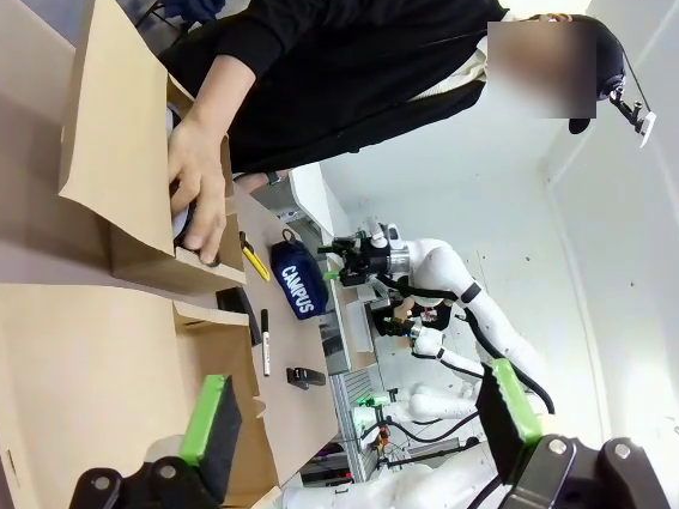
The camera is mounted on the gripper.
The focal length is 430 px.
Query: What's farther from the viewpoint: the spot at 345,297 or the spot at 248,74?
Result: The spot at 345,297.
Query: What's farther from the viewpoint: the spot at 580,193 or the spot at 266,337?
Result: The spot at 580,193.
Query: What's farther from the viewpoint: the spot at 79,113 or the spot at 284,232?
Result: The spot at 284,232.
